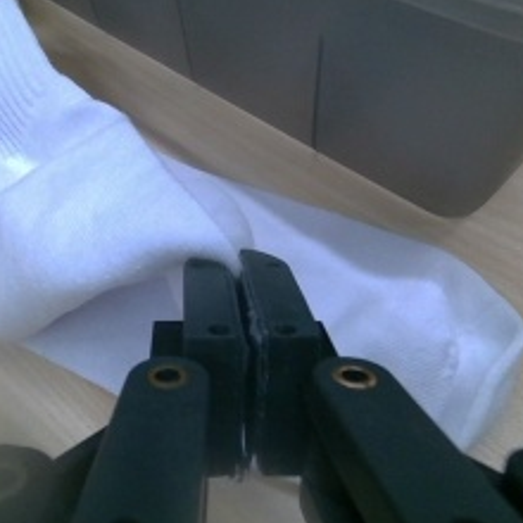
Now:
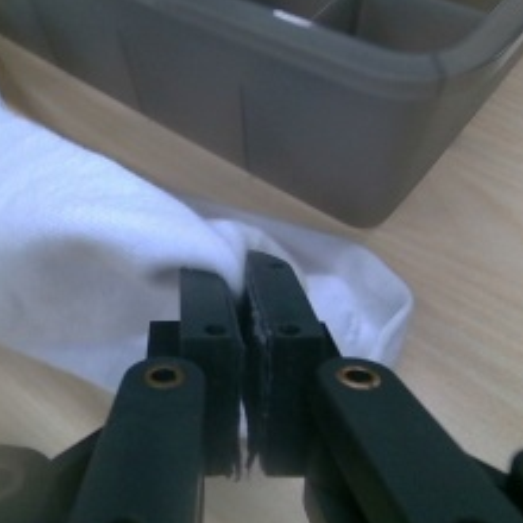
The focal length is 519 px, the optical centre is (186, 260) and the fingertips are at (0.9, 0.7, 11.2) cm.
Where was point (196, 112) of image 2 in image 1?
[258, 75]
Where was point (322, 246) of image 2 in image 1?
[382, 243]
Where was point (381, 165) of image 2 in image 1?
[494, 139]
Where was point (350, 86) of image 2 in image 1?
[478, 34]
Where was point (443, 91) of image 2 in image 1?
out of view
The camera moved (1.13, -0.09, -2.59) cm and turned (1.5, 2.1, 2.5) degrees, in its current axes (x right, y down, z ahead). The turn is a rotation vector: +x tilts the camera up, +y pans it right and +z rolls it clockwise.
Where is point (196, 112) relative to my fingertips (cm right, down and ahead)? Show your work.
Match in image 1: (258, 75)
Lens distortion: small
With the camera's turn undone = (258, 75) rotated by (-1.5, -2.1, -2.5) degrees = (230, 88)
Disparity in x = 230 − 196 = 34 px
Pixels from centre = 230 − 186 = 44 px
Depth = (focal length × move right − pixels from centre × move ahead) / disparity = (519 × 1.13 − 44 × (-2.59)) / 34 = (586.47 − (-113.96)) / 34 = 700.43 / 34 = 20.6 cm
Right of the camera = (x − centre x) × depth / focal length = (196 − 186) × 20.6 / 519 = 0.4 cm
Down from the camera = (y − centre y) × depth / focal length = (112 − 260) × 20.6 / 519 = -5.9 cm
From the fingertips = (right, down, depth) − fingertips = (0.4, -5.9, 20.6) − (0.9, 0.7, 11.2) = (-0.5, -6.6, 9.4) cm
Would the fingertips close on that exact spot? no
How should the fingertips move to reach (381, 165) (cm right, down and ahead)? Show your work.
Match in image 1: (494, 139)
Lens distortion: small
With the camera's turn undone = (494, 139) rotated by (-1.5, -2.1, -2.5) degrees = (462, 143)
Disparity in x = 462 − 381 = 81 px
Pixels from centre = 462 − 186 = 276 px
Depth = (focal length × move right − pixels from centre × move ahead) / disparity = (519 × 1.13 − 276 × (-2.59)) / 81 = (586.47 − (-714.84)) / 81 = 1301.31 / 81 = 16.1 cm
Right of the camera = (x − centre x) × depth / focal length = (381 − 186) × 16.1 / 519 = 6.0 cm
Down from the camera = (y − centre y) × depth / focal length = (165 − 260) × 16.1 / 519 = -2.9 cm
From the fingertips = (right, down, depth) − fingertips = (6.0, -2.9, 16.1) − (0.9, 0.7, 11.2) = (5.1, -3.6, 4.9) cm
Would the fingertips close on that exact spot? no
